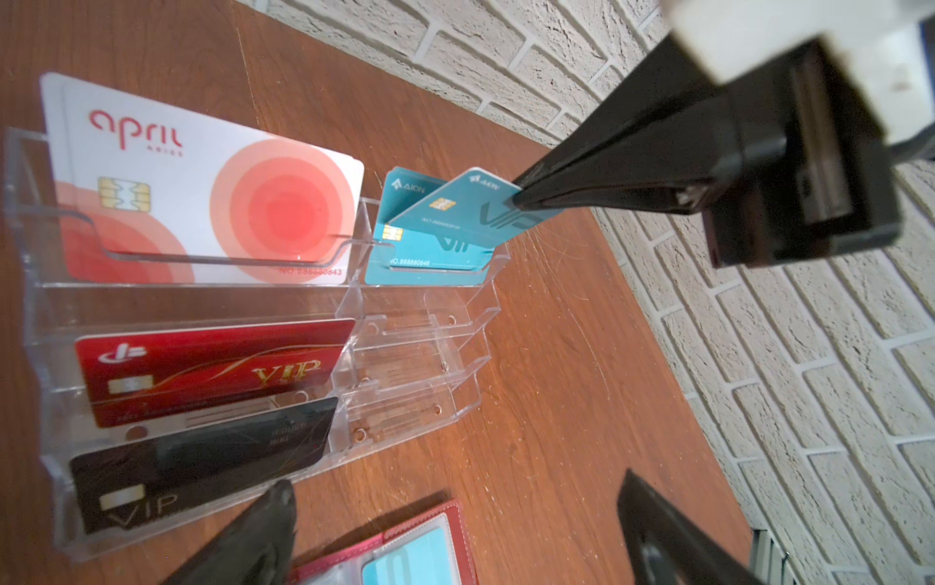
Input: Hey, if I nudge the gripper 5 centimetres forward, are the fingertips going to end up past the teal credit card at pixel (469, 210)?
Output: no
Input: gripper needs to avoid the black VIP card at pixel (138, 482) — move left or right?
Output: right
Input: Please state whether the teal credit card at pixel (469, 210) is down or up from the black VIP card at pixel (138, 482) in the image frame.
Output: up
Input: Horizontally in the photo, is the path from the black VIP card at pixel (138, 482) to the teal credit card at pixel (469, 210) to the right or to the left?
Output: right
